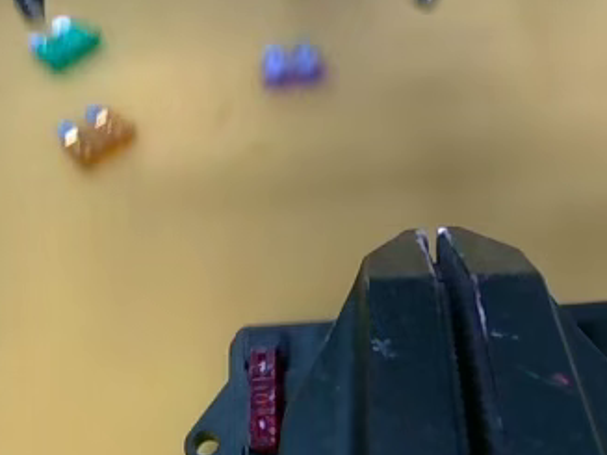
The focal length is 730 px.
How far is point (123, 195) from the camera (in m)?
0.191
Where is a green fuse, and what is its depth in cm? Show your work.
Pixel: (69, 43)
Edges: (40, 58), (85, 26)
Span in the image = √((85 − 40)² + (58 − 26)²) = 55 px
True span ≈ 1.7 cm
Distance = focal length × true span / span in the image = 730 × 1.7 / 55 = 22.6 cm
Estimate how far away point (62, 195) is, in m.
0.190
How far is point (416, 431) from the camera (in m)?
0.060
